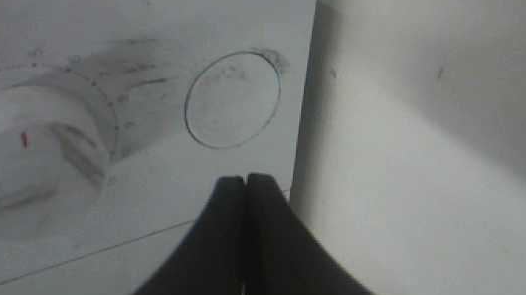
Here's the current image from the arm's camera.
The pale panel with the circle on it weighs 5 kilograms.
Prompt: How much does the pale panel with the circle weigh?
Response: 5 kilograms

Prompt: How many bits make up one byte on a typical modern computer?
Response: Eight bits

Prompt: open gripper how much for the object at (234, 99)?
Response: About 35 mm.

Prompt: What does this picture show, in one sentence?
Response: It shows a dark gripper over a pale panel marked with a circle, with a whitish rounded object off to the left.

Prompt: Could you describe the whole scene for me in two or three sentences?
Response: A pale, flat panel with a thin circular outline on it lies on a light surface, and a whitish rounded object with a small reddish mark stands at the left. Dark gripper fingers reach in from the bottom, and soft shadows fall across the scene.

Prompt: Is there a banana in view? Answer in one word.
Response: No

